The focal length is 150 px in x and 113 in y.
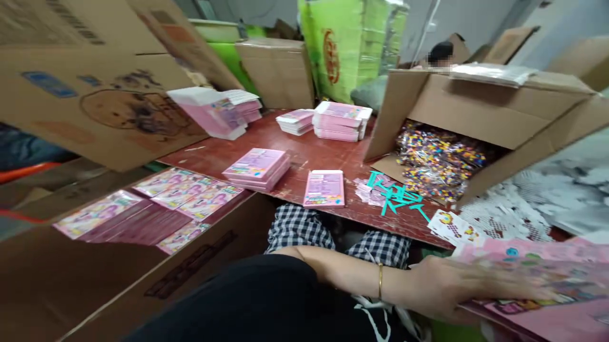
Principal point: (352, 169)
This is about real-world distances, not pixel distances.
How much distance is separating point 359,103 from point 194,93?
84.3cm

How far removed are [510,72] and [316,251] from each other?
2.137 feet

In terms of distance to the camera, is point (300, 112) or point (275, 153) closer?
point (275, 153)

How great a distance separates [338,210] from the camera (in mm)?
511

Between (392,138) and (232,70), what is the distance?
123.2 cm

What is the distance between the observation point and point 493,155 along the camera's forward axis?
1.725 ft

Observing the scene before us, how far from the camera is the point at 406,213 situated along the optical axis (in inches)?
20.28

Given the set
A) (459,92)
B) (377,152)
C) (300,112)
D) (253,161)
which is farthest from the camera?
(300,112)

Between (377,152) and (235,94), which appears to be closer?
(377,152)

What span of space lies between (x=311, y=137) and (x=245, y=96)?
17.61 inches

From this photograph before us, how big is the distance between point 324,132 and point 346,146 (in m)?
0.143

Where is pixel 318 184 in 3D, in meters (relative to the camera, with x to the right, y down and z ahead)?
(-0.121, 0.071, 0.546)

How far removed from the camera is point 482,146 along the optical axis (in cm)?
53.9

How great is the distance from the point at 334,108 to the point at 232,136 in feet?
1.833

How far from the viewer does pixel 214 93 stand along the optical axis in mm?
665

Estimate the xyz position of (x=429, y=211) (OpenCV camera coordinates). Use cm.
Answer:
(27.1, 19.4, 53.2)

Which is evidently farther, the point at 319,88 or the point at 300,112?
the point at 319,88

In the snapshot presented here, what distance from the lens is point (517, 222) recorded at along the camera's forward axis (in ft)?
1.618

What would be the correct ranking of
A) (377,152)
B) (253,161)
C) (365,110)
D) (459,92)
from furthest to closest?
(365,110) > (377,152) > (253,161) > (459,92)

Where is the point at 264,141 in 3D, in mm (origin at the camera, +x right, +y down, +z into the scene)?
(-472, -200, 812)

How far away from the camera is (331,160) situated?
688 millimetres

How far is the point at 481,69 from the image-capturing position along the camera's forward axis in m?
0.366

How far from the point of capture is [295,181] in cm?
59.1
